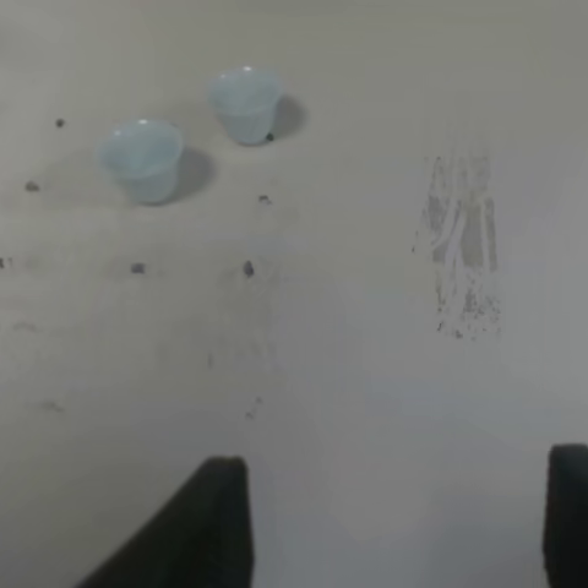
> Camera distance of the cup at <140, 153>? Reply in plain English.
The estimated depth of the cup at <140, 153> from the camera is 50.8 centimeters.
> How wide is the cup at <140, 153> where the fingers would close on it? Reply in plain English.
The cup at <140, 153> measures 5.0 centimeters across.
